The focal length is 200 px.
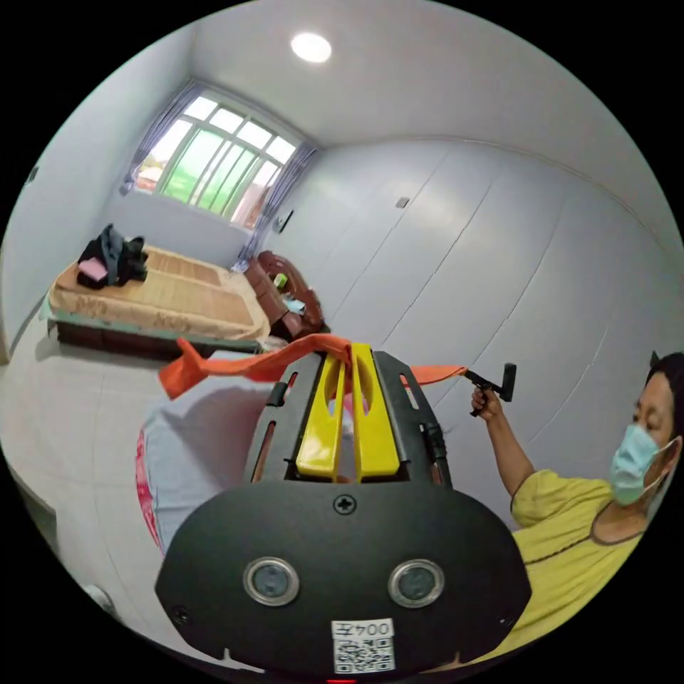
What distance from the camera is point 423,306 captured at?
158.7cm

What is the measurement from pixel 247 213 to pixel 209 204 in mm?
831

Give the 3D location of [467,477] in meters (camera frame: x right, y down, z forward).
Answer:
(0.889, 0.938, 1.144)

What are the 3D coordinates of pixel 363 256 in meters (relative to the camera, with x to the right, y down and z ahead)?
(0.179, -1.015, 2.044)

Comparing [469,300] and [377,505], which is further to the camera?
[469,300]

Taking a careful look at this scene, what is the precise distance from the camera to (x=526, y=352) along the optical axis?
106.3cm

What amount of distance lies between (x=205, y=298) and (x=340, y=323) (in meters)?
1.655

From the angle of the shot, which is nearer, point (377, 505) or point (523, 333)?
point (377, 505)

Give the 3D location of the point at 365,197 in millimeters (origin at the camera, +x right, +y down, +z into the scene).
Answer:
(248, -1965, 2134)

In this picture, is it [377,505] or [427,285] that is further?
[427,285]

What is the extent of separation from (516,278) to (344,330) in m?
1.630

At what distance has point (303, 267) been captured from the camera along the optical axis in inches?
106.17

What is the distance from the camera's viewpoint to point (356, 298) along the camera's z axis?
2026 mm

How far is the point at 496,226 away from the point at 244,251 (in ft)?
14.080

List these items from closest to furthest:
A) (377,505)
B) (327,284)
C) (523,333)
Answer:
(377,505), (523,333), (327,284)

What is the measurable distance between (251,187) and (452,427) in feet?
16.324

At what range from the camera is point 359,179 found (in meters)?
2.254

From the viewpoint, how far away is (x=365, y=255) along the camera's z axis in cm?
202.6

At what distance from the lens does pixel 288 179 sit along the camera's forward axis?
3.119m

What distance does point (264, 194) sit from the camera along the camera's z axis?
3204 mm

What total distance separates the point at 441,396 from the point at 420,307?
29.36 inches

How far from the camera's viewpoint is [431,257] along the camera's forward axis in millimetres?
1573

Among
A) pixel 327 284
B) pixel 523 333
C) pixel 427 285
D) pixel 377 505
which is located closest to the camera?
pixel 377 505
